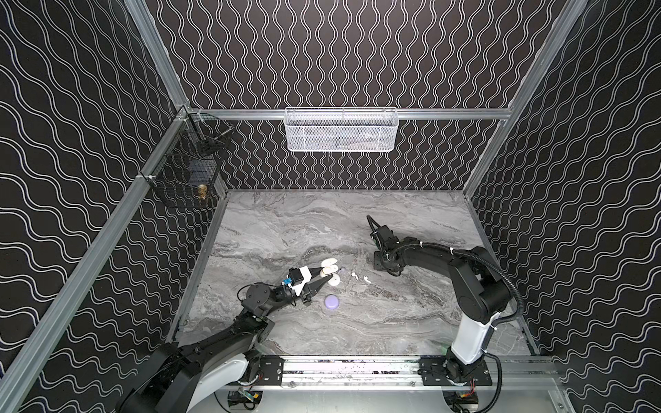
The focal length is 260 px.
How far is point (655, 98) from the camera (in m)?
0.52
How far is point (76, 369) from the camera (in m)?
0.55
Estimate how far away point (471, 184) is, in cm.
120.9
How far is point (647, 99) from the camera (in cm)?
53.1
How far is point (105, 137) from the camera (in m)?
0.61
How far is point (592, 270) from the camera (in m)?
0.64
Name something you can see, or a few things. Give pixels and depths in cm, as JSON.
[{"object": "aluminium base rail", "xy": [354, 369], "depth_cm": 77.2}, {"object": "brass fitting in basket", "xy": [201, 188], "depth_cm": 82.6}, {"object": "purple round disc", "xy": [331, 301], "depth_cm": 88.5}]
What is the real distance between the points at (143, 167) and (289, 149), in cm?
44.7
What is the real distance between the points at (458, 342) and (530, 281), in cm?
43.7
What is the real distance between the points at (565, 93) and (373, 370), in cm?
98.9
